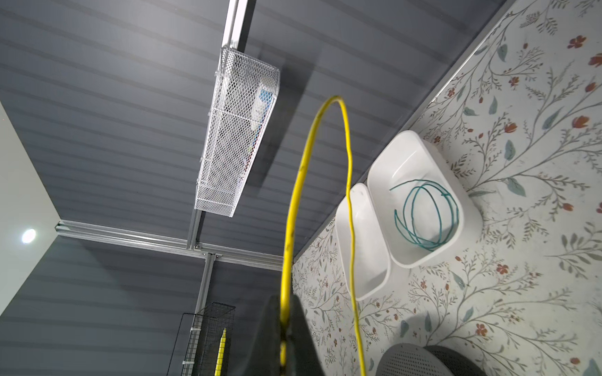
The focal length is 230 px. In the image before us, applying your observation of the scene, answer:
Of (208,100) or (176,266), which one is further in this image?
(176,266)

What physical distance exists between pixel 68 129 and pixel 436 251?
859 millimetres

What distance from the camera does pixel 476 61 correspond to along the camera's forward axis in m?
0.46

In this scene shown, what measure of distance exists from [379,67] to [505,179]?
0.31 metres

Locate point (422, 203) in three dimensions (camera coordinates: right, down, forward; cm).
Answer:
(24.9, 2.9, 50.8)

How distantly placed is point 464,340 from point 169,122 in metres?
0.72

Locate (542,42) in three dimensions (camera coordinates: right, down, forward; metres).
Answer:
(0.361, -0.206, 0.368)

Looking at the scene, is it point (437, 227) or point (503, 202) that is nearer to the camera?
point (503, 202)

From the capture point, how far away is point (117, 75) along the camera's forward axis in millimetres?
468

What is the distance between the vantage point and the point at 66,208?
30.56 inches

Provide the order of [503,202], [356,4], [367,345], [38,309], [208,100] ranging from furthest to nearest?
[38,309]
[367,345]
[208,100]
[356,4]
[503,202]

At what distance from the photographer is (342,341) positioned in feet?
2.16

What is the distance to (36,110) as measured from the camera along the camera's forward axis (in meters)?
0.51

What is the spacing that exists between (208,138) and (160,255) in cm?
70.3

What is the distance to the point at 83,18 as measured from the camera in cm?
39.0

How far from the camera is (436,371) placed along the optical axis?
0.35 m

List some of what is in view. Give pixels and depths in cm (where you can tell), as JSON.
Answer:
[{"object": "counter", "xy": [540, 297], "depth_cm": 32.2}, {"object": "yellow cable", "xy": [298, 188]}]

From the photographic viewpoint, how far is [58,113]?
1.698 feet
